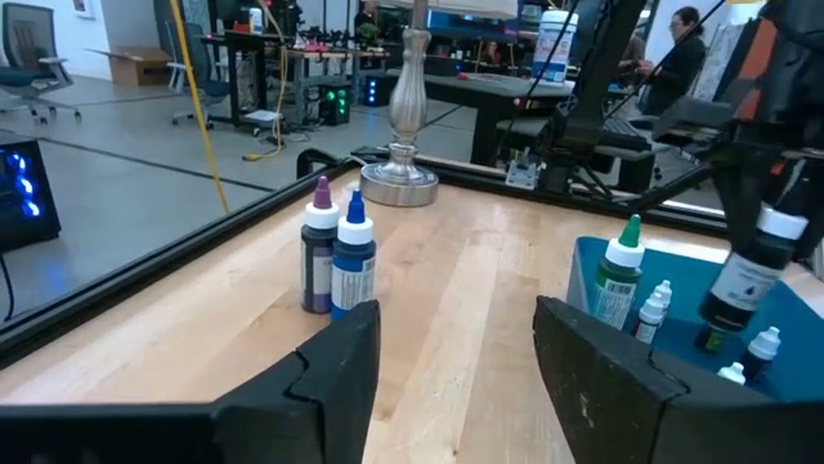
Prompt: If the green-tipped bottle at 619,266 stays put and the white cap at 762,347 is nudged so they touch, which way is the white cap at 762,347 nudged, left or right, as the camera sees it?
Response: Left

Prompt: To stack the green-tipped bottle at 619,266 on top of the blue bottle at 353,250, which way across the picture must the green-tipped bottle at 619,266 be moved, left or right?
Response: Left

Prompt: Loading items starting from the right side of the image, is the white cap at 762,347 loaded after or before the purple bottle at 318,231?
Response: Before

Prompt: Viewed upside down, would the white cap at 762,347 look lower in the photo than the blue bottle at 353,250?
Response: No

